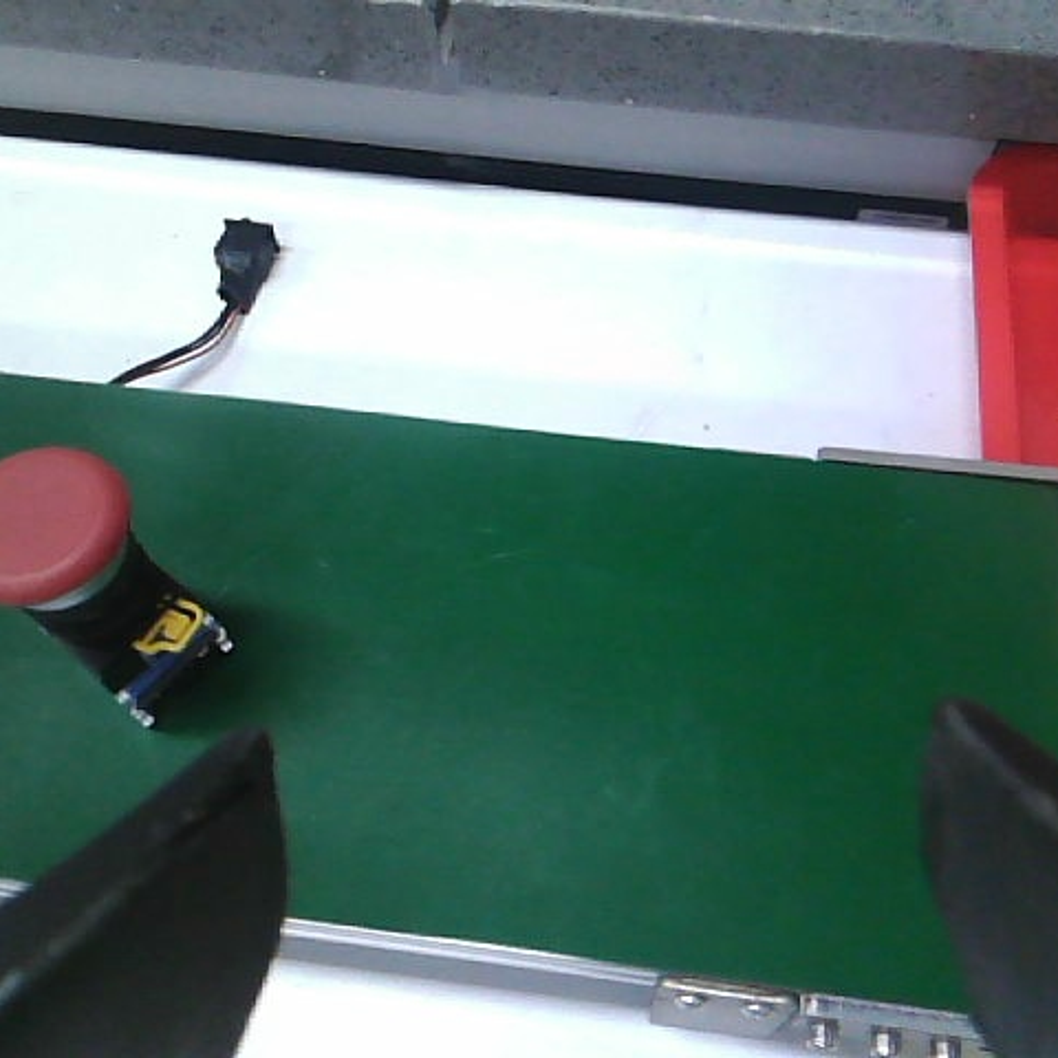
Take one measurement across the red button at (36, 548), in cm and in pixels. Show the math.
True span ≈ 3.5 cm
Edge pixels: (36, 450), (36, 602)
Apparent span = 602 − 450 = 152 px
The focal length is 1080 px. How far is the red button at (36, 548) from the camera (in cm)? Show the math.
Distance = focal length × true span / apparent span = 1080 × 3.5 / 152 = 24.9 cm
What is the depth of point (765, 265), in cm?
46.1
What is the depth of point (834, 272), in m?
0.459
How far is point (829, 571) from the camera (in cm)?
30.8
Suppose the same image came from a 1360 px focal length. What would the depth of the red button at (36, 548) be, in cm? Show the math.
Distance = focal length × true span / apparent span = 1360 × 3.5 / 152 = 31.3 cm
